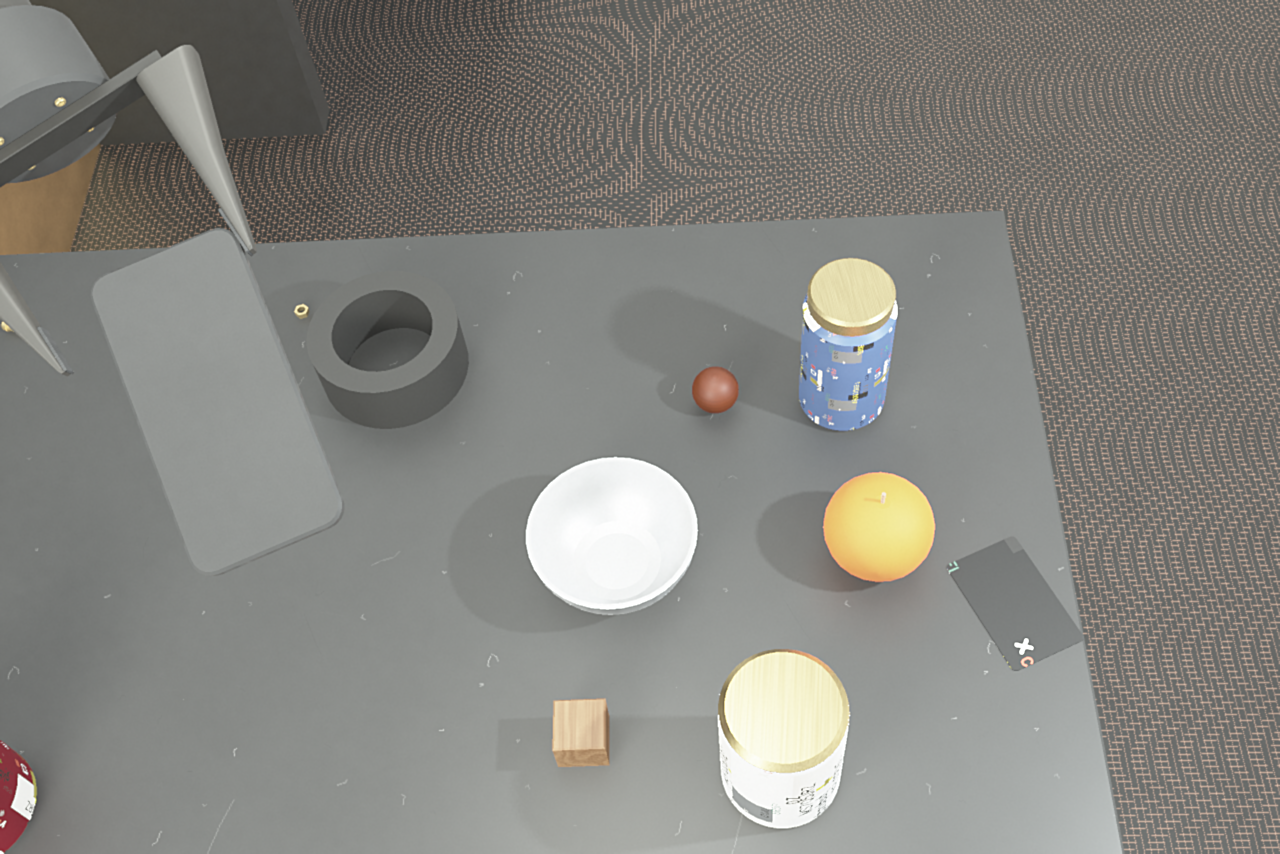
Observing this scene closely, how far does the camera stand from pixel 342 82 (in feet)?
8.404

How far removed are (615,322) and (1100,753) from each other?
469 millimetres

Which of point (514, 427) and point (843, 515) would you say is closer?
point (843, 515)

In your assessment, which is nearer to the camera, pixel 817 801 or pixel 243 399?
pixel 243 399

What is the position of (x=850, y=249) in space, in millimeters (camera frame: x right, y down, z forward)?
(167, -141, 1094)

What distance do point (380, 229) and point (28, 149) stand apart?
1719 millimetres

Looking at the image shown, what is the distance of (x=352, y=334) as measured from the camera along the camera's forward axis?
1.060m

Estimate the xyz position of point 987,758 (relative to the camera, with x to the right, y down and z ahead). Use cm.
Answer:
(21.8, 20.8, 86.3)

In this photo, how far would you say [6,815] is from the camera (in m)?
0.853

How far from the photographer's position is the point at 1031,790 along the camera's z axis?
0.851 metres

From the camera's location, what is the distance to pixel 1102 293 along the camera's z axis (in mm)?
2177

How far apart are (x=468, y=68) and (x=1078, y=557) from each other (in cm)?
141.0

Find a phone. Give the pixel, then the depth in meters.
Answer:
(216,402), 0.637 meters

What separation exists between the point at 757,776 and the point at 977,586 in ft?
0.784

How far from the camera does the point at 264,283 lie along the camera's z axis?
3.665ft

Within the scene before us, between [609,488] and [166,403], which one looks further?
[609,488]

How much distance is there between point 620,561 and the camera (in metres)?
0.952

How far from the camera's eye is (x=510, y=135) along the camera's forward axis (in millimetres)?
2457
